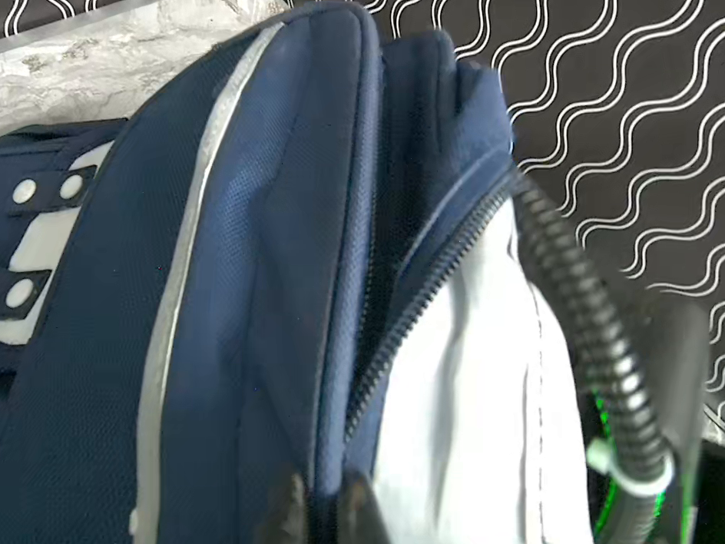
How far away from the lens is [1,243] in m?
0.293

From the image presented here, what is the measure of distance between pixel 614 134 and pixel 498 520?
461 mm

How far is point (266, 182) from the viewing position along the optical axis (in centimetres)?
12.9

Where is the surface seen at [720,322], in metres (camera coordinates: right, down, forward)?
(0.332, 0.041, 0.508)

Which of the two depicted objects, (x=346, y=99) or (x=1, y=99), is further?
(x=1, y=99)

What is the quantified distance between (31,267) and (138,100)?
230mm

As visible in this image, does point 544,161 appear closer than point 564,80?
No

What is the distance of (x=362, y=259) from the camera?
108mm

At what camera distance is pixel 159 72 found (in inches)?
18.74

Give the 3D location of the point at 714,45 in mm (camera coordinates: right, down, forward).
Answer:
(267, -163, 395)

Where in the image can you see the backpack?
(48, 411)

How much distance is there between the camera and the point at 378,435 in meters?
0.105

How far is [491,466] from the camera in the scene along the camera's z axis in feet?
0.337

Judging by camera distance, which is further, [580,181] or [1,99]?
[580,181]

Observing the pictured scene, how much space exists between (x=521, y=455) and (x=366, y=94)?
81 mm

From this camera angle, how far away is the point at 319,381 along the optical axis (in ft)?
0.317

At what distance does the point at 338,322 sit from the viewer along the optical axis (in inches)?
3.97

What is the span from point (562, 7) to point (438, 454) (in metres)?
0.455
